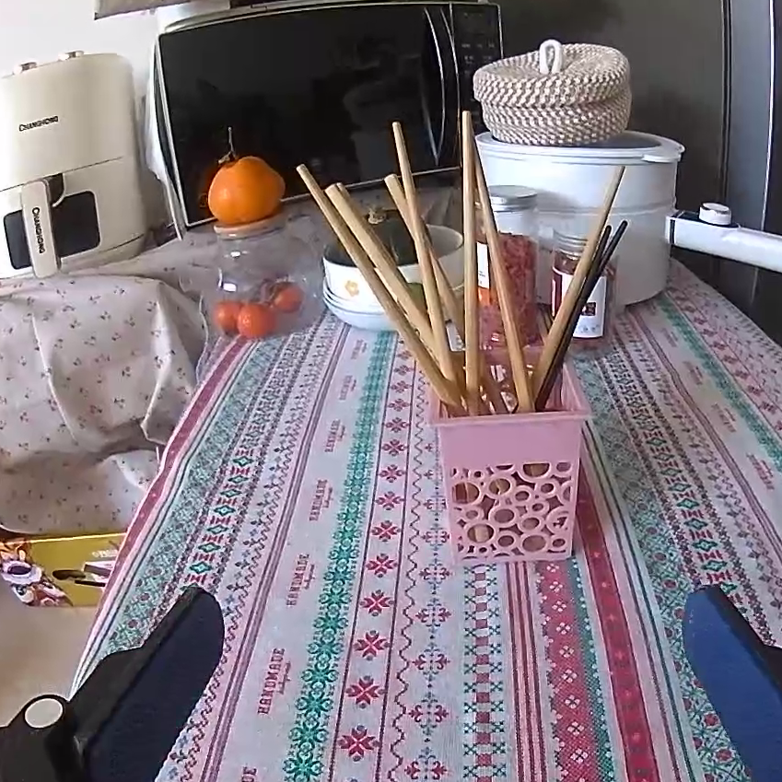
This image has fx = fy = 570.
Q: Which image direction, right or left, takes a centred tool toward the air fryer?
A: left
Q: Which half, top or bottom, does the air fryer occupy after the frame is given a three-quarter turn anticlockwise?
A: top
